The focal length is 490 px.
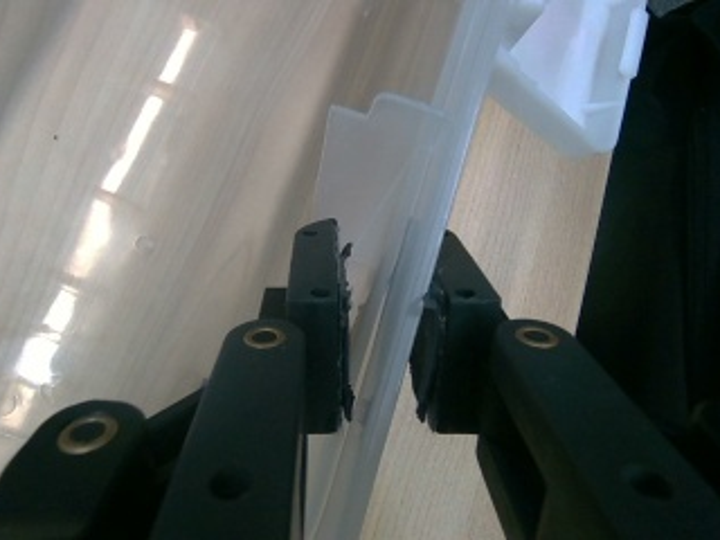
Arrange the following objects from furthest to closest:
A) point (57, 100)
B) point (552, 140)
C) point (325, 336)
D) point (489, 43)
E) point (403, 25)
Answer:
1. point (403, 25)
2. point (57, 100)
3. point (552, 140)
4. point (489, 43)
5. point (325, 336)

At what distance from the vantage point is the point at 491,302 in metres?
0.069

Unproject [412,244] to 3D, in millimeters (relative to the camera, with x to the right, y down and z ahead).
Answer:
(8, -4, 72)

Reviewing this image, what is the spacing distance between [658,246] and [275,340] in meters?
0.209

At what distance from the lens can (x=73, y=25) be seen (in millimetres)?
180

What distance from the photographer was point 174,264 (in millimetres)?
168

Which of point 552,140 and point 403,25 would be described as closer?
point 552,140

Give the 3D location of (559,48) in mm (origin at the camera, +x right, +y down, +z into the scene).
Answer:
(51, -57, 127)

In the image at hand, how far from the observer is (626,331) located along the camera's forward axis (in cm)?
21.8

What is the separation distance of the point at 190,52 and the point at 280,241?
83 millimetres

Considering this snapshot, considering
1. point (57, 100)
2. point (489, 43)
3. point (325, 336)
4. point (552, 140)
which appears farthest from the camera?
point (57, 100)

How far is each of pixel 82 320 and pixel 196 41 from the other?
0.372ft

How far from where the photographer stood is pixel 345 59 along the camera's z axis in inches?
7.64

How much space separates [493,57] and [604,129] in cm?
5.3

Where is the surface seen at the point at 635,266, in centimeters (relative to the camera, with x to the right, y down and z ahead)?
(12.1, -0.1, 22.1)

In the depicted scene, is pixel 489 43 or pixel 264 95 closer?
pixel 489 43

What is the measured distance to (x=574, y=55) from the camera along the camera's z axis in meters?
0.130

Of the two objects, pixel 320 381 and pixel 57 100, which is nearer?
pixel 320 381

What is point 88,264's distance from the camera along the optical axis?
0.163 m

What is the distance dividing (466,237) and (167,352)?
115 mm

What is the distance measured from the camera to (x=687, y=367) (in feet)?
0.680

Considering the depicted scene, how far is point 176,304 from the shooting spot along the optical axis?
16.5 cm

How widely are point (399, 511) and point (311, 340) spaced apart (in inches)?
4.70
